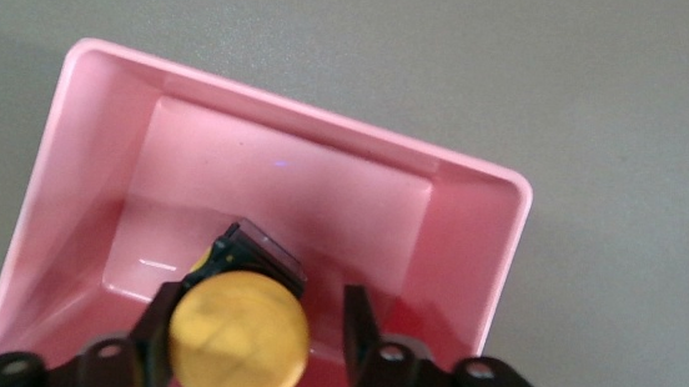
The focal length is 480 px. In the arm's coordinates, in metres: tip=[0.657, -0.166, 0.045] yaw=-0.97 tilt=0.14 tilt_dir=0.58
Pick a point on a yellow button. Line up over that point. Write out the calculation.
Yellow button: pixel (240, 336)
Going straight down, the gripper lands at: (267, 311)
Offset right in the picture ≈ -0.006 m
Offset up in the picture ≈ 0.003 m
Picture right, in the arm's axes = (cos(yaw), sin(yaw)) = (cos(-0.97), sin(-0.97)) = (0.565, -0.825)
Picture up, in the arm's axes = (-sin(yaw), cos(yaw)) = (0.825, 0.565)
Move = offset right × picture right + offset up × picture up = -0.006 × (0.565, -0.825) + 0.003 × (0.825, 0.565) = (-0.001, 0.007) m
Target = tip + move = (0.657, -0.166) + (-0.001, 0.007) = (0.656, -0.159) m
Distance to move = √((-0.001)² + 0.007²) = 0.007 m
Lined up before moving (within 0.02 m)? 0.007 < 0.02, so yes
